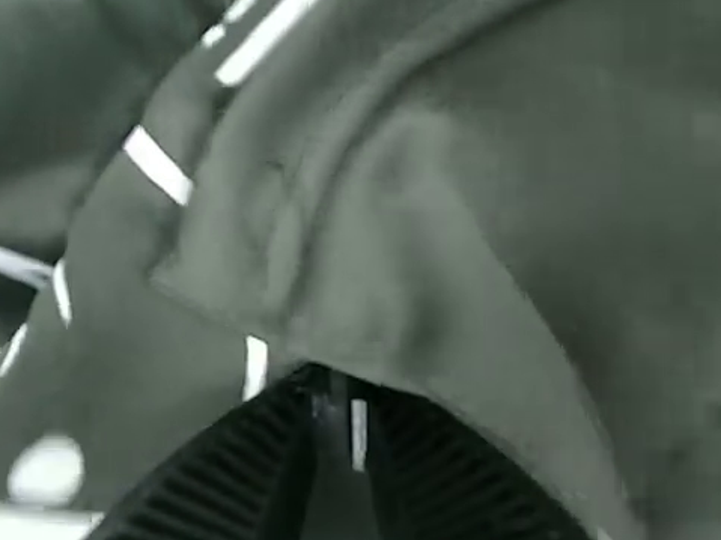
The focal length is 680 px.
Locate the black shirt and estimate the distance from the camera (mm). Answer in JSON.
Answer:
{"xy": [577, 190], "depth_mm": 124}

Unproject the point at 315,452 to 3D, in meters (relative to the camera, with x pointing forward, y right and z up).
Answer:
(0.120, -0.008, -0.032)

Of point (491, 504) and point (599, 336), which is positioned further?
point (599, 336)

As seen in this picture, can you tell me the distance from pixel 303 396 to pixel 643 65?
0.08m

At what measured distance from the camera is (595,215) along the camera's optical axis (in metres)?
0.13

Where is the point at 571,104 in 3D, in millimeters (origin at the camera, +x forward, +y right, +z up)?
(120, 37, 29)

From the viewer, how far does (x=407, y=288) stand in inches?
4.93

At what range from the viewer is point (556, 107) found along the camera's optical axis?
0.12 m

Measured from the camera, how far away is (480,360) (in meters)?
0.13

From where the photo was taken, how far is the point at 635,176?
123 millimetres

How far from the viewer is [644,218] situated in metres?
0.13

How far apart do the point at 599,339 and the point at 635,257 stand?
0.02 metres

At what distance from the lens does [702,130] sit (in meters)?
0.12

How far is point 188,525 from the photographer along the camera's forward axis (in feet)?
0.28

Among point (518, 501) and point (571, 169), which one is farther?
point (571, 169)
